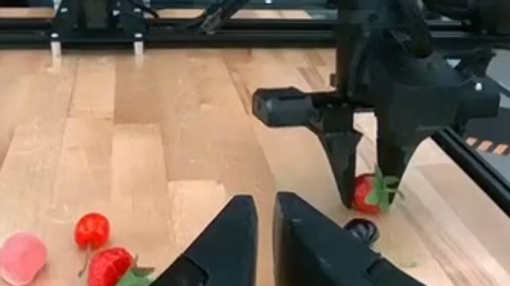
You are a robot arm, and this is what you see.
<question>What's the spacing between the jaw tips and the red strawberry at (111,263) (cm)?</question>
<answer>21.8</answer>
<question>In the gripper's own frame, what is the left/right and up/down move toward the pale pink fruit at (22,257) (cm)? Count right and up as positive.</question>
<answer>-13.6, -12.7</answer>
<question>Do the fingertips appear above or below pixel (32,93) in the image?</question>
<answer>below</answer>
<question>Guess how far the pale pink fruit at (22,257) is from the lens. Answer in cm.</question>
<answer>31.4</answer>
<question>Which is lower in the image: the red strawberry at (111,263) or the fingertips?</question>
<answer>the red strawberry at (111,263)</answer>
